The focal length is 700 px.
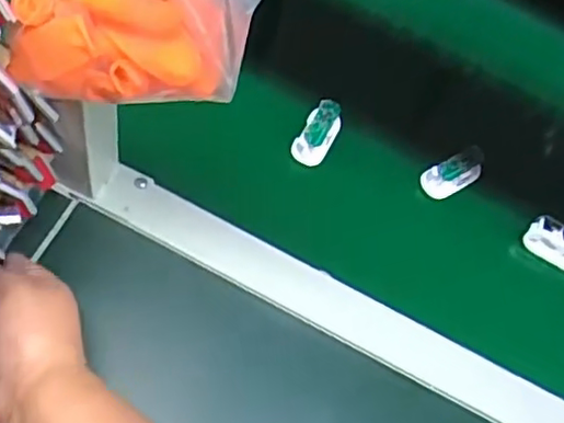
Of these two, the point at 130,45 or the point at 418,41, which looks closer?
the point at 130,45

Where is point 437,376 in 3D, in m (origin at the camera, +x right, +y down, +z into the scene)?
(0.120, 0.127, 0.545)

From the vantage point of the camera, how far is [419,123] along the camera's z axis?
866 mm

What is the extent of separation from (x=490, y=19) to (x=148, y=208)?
0.493 metres

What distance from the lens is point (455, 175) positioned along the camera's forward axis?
586 millimetres

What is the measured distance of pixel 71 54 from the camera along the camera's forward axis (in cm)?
32.3

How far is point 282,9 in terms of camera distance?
893 mm

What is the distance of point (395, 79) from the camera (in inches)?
33.72

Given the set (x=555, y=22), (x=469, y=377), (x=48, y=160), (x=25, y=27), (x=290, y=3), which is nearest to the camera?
(x=25, y=27)

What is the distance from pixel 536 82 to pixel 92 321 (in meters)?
0.591

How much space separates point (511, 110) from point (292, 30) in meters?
0.289

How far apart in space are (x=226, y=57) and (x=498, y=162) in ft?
2.093

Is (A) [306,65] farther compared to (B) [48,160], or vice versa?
(A) [306,65]

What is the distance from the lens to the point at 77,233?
52.7 centimetres

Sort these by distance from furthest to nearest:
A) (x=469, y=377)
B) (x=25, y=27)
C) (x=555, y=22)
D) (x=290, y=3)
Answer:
(x=290, y=3)
(x=555, y=22)
(x=469, y=377)
(x=25, y=27)

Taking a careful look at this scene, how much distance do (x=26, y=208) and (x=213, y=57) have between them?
20.5cm

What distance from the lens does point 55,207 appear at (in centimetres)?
52.9

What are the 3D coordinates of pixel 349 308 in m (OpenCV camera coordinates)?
(0.052, 0.074, 0.539)

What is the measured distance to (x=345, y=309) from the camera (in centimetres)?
53.8

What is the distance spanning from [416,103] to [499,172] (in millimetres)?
144

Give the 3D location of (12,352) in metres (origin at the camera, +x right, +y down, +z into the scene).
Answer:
(-0.144, 0.075, 0.372)

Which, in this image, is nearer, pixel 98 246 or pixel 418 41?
pixel 98 246

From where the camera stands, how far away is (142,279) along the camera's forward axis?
53.2cm
